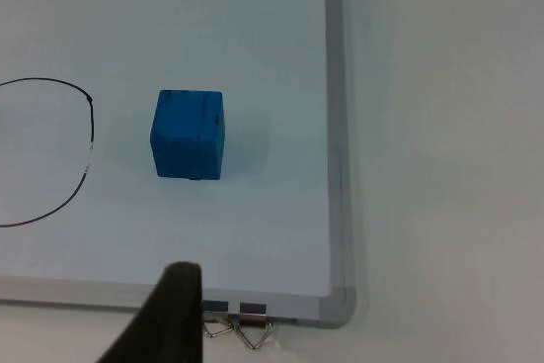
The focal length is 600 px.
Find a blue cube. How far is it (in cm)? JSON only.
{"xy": [189, 136], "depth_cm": 43.3}
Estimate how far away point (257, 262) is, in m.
0.421
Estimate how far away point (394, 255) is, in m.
0.427
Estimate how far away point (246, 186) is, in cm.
46.4
